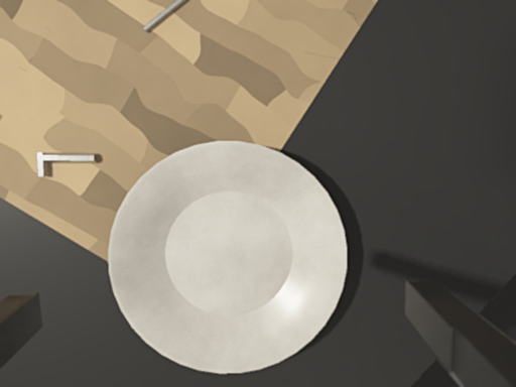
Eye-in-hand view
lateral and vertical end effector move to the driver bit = left by 51mm, up by 119mm
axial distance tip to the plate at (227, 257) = 186mm
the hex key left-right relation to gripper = left
